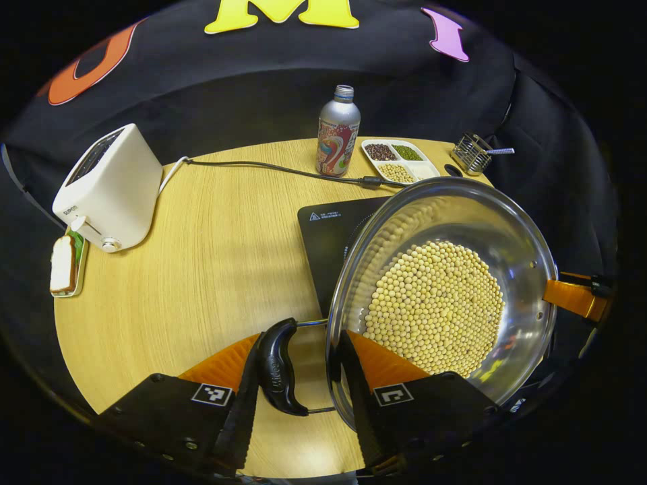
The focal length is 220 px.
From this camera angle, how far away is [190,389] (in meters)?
0.06

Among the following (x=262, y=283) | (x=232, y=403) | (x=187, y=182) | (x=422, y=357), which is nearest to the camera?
(x=232, y=403)

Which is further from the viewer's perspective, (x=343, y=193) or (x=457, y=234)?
(x=343, y=193)

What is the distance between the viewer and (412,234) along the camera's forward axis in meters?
0.19

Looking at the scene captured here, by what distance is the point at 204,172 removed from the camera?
273mm

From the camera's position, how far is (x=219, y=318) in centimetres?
18.0

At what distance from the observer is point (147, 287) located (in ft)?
0.60

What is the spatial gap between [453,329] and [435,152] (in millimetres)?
327

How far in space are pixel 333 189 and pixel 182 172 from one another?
0.24 metres

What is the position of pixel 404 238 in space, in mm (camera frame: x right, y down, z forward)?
(75, -5, 190)

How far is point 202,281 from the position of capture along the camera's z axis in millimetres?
197

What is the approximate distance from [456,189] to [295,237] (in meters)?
0.17

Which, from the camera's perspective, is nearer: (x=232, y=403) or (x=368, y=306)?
(x=232, y=403)

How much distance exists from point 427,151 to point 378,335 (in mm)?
341

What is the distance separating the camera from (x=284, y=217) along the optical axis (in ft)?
0.80

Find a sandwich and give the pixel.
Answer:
(61, 264)

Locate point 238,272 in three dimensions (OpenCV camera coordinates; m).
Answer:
(-0.086, 0.035, 0.207)

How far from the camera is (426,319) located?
0.17 meters
